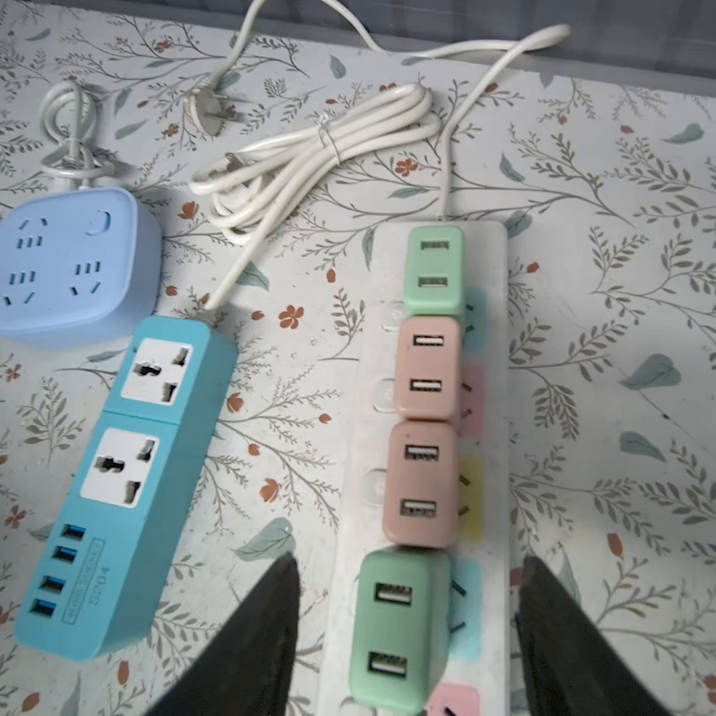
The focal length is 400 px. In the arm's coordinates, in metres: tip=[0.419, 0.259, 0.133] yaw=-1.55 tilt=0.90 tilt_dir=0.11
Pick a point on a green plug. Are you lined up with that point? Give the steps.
Green plug: at (398, 633)
Where the gripper would land, going straight down: (420, 568)
Gap right in the picture ≈ -0.007 m
Gap up in the picture ≈ -0.017 m
Picture right, in the arm's axes = (cos(yaw), sin(yaw)) = (cos(-1.55), sin(-1.55)) = (0.021, -1.000)
Picture up, in the arm's axes = (-sin(yaw), cos(yaw)) = (1.000, 0.021)
Move = gap right × picture right + gap up × picture up = -0.007 × (0.021, -1.000) + (-0.017) × (1.000, 0.021) = (-0.017, 0.007) m
Target = tip + move = (0.419, 0.259) + (-0.017, 0.007) = (0.402, 0.266) m
Distance to move = √((-0.017)² + 0.007²) = 0.018 m
Lined up (within 0.02 m)? 0.018 < 0.02, so yes
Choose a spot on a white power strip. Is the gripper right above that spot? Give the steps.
White power strip: at (490, 421)
Where the gripper would land, going straight down: (420, 568)
Gap right in the picture ≈ 0.031 m
Gap up in the picture ≈ 0.057 m
Picture right, in the arm's axes = (cos(yaw), sin(yaw)) = (cos(-1.55), sin(-1.55)) = (0.021, -1.000)
Picture up, in the arm's axes = (-sin(yaw), cos(yaw)) = (1.000, 0.021)
Move = gap right × picture right + gap up × picture up = 0.031 × (0.021, -1.000) + 0.057 × (1.000, 0.021) = (0.058, -0.030) m
Target = tip + move = (0.419, 0.259) + (0.058, -0.030) = (0.477, 0.229) m
Distance to move = √(0.058² + (-0.030)²) = 0.065 m
Lined up (within 0.02 m)? 0.065 ≥ 0.02, so no
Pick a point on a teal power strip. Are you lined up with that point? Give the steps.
Teal power strip: at (136, 484)
Where the gripper would land, going straight down: (420, 568)
Gap right in the picture ≈ -0.150 m
Gap up in the picture ≈ 0.035 m
Picture right, in the arm's axes = (cos(yaw), sin(yaw)) = (cos(-1.55), sin(-1.55)) = (0.021, -1.000)
Picture up, in the arm's axes = (-sin(yaw), cos(yaw)) = (1.000, 0.021)
Move = gap right × picture right + gap up × picture up = -0.150 × (0.021, -1.000) + 0.035 × (1.000, 0.021) = (0.032, 0.151) m
Target = tip + move = (0.419, 0.259) + (0.032, 0.151) = (0.451, 0.410) m
Distance to move = √(0.032² + 0.151²) = 0.154 m
Lined up (within 0.02 m)? 0.154 ≥ 0.02, so no
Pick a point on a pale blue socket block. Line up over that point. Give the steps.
Pale blue socket block: at (67, 266)
Where the gripper would land, going straight down: (420, 568)
Gap right in the picture ≈ -0.225 m
Gap up in the picture ≈ 0.160 m
Picture right, in the arm's axes = (cos(yaw), sin(yaw)) = (cos(-1.55), sin(-1.55)) = (0.021, -1.000)
Picture up, in the arm's axes = (-sin(yaw), cos(yaw)) = (1.000, 0.021)
Move = gap right × picture right + gap up × picture up = -0.225 × (0.021, -1.000) + 0.160 × (1.000, 0.021) = (0.155, 0.228) m
Target = tip + move = (0.419, 0.259) + (0.155, 0.228) = (0.574, 0.487) m
Distance to move = √(0.155² + 0.228²) = 0.276 m
Already lined up (within 0.02 m)? 0.276 ≥ 0.02, so no
